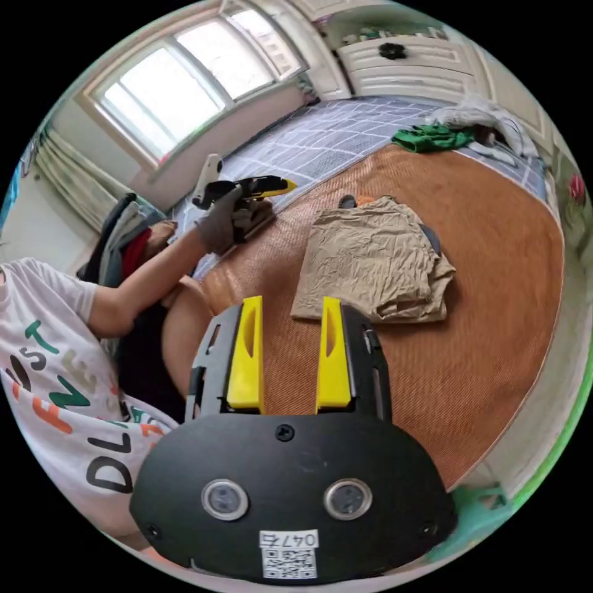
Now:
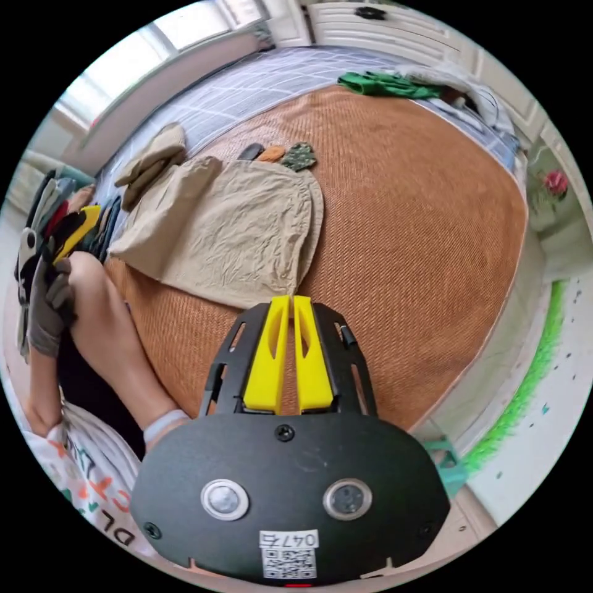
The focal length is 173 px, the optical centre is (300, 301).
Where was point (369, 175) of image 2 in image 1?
[441, 237]
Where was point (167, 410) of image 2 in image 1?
hidden
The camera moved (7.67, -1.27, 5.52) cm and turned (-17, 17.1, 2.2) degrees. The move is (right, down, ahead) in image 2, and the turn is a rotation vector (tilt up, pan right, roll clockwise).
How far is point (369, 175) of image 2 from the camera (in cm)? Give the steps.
Same point in image 1: (441, 237)
Lens distortion: too large to triangulate
Depth by eye ≈ 22.5 cm
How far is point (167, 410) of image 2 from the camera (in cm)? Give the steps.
Same point in image 1: hidden, so can't triangulate
Depth by eye ≈ 19.2 cm
